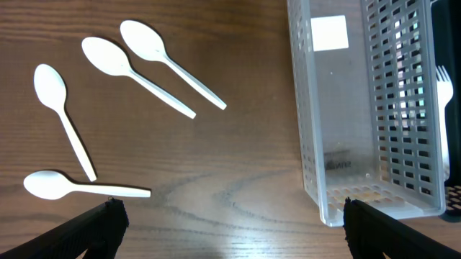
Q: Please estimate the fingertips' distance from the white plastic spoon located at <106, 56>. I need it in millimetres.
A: about 297 mm
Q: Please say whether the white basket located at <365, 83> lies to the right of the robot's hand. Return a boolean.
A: true
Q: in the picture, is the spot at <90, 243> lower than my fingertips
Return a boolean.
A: true
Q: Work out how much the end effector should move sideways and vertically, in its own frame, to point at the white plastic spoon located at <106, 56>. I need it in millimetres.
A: left 165 mm, up 25 mm
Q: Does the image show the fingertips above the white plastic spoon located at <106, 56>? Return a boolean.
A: false
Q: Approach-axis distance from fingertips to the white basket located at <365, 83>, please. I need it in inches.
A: about 9.7 in
